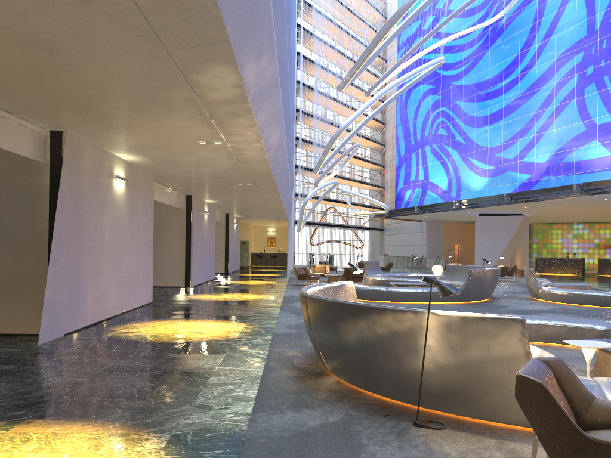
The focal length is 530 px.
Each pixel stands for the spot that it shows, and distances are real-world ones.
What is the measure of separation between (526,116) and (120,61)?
29.5 metres

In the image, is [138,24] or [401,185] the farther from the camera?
[401,185]

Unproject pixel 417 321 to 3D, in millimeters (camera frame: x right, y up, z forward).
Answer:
(993, -660, 4670)

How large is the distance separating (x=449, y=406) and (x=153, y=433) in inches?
100

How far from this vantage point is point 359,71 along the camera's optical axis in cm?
2411

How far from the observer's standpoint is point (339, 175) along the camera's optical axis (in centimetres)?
5504

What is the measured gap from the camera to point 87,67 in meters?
5.74

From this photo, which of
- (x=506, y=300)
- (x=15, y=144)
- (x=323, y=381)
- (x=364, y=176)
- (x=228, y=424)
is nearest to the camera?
(x=228, y=424)

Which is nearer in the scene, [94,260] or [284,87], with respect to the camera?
[94,260]

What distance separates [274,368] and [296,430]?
225 centimetres

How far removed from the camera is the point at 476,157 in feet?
115

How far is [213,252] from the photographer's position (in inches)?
965

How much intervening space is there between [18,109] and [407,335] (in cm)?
639

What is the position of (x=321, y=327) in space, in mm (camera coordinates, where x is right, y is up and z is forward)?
(172, -873, 5764)

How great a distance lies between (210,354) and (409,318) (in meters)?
3.68

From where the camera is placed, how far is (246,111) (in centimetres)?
752

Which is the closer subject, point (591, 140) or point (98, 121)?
point (98, 121)

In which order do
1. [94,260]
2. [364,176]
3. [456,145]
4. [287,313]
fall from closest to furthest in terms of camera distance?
1. [94,260]
2. [287,313]
3. [456,145]
4. [364,176]

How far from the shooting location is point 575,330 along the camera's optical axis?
8.25 meters

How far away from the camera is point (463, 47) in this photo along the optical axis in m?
36.4

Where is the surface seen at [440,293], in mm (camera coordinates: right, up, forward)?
(1154, -393, 4514)

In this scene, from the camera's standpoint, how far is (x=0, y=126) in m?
7.52

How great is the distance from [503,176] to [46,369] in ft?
101
